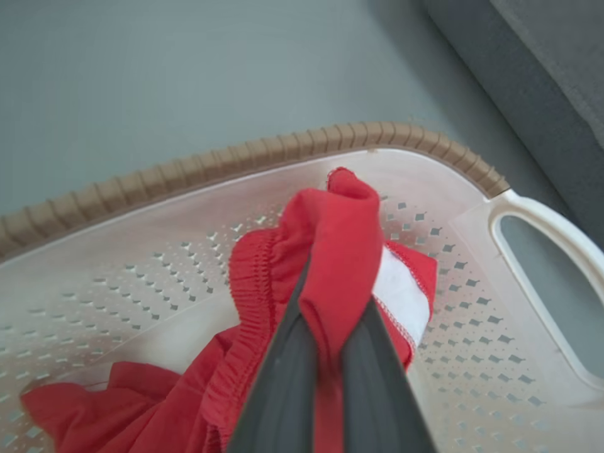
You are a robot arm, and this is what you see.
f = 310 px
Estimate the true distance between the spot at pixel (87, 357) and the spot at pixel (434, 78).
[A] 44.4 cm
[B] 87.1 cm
A
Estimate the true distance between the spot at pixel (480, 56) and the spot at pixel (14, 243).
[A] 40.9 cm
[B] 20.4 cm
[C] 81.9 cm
A
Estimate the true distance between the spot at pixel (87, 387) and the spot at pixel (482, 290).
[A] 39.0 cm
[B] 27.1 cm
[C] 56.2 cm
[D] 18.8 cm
B
